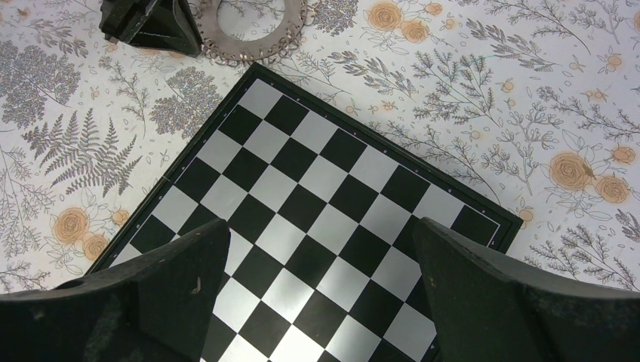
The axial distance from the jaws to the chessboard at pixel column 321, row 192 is 11.5 centimetres.
